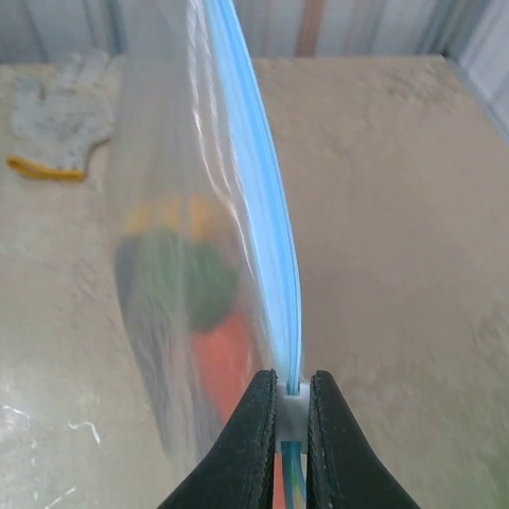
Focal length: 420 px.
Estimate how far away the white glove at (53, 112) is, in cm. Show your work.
Physical size ≈ 11.7 cm
Edges: (14, 108), (113, 120)
Apparent size = √((113 - 14)² + (120 - 108)²) = 100 px
Distance = focal length · physical size / apparent size = 420 · 11.7 / 100 = 49.1 cm
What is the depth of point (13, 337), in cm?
36.5
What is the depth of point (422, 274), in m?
0.46
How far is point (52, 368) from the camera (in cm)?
35.6
